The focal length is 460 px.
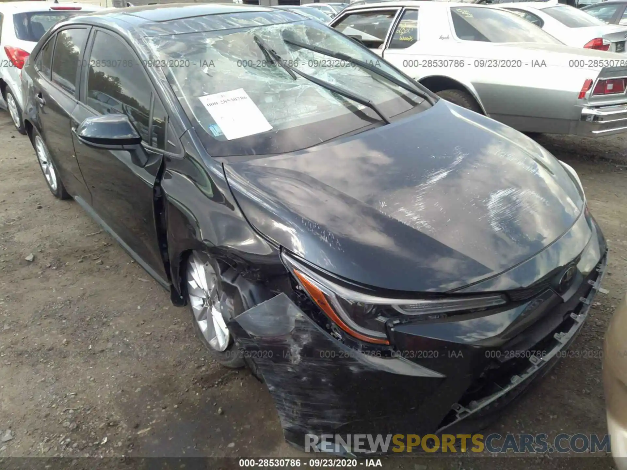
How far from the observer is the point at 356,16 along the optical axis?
5996mm

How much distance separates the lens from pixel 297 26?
2947 mm

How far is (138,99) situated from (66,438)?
167 centimetres

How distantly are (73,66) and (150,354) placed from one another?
79.4 inches

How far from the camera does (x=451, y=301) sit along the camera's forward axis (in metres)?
1.56

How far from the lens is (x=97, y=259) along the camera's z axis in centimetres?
354

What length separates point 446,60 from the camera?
4.91 meters

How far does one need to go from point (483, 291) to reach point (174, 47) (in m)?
1.93

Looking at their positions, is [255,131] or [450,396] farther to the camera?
[255,131]

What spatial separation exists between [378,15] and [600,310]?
4476mm

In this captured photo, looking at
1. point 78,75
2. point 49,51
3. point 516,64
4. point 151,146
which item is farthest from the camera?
point 516,64

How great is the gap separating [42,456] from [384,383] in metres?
1.58

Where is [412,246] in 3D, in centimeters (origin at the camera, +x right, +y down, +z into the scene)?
(35, 4, 165)

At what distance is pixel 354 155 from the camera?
210 cm

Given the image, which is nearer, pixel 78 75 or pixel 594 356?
pixel 594 356

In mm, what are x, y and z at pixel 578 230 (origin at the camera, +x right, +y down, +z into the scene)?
(1117, -19, 1959)

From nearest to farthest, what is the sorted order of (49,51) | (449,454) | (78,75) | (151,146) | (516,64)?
(449,454) < (151,146) < (78,75) < (49,51) < (516,64)

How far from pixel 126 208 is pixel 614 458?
2493 millimetres

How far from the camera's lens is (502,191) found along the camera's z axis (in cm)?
197

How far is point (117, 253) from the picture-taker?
362 cm

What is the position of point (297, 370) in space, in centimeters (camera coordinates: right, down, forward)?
(-6, 47, 163)

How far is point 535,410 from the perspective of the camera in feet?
6.88

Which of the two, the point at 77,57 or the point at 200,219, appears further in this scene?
the point at 77,57
